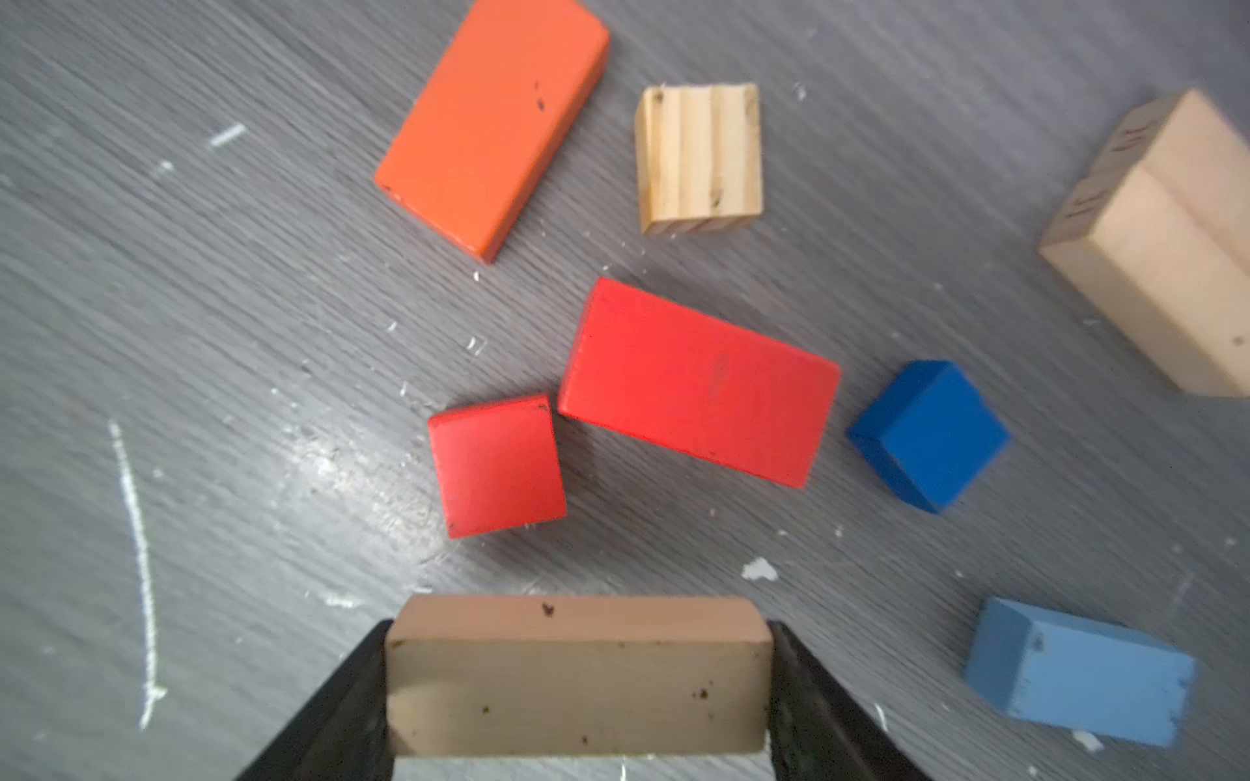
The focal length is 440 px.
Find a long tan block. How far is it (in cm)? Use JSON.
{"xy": [514, 676], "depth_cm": 8.0}
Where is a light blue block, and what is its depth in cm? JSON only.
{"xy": [1065, 671], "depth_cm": 12.8}
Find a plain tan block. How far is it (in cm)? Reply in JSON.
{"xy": [696, 125], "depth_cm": 10.7}
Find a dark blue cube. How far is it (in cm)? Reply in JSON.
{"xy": [931, 435], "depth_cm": 11.8}
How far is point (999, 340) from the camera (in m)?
0.132
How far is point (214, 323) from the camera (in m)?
0.115
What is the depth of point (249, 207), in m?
0.114
